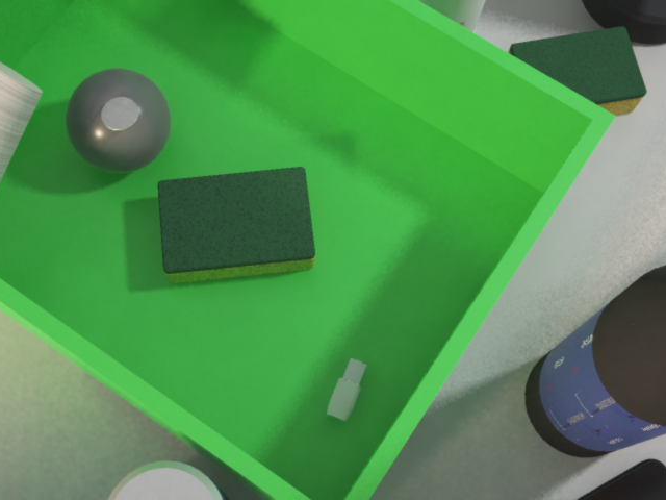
Question: Give an estimate of the distance between the plug @ (347, 392) and pixel (20, 254).
1) 0.081m
2) 0.249m
3) 0.142m
4) 0.435m
Answer: 2) 0.249m

Question: How far would I have to move to get from the coin @ (120, 114) to the ball @ (111, 143) in a straight line?
1) 0.038m
2) 0.022m
Answer: 2) 0.022m

Question: Camera-to-pixel (20, 254) range?
1) 0.647m
2) 5.767m
3) 2.781m
4) 1.341m
Answer: 1) 0.647m

Question: Depth to the coin @ (120, 114), please.
1) 0.602m
2) 1.228m
Answer: 1) 0.602m

Question: Is the separation between the ball @ (111, 143) and the camera under 0.79m?
1) Yes
2) No
Answer: 1) Yes

Question: Compute the depth of pixel (286, 263) in camera coordinates.
1) 1.326m
2) 0.630m
Answer: 2) 0.630m

Question: please estimate depth for pixel (528, 55)
1) 0.335m
2) 0.680m
Answer: 2) 0.680m

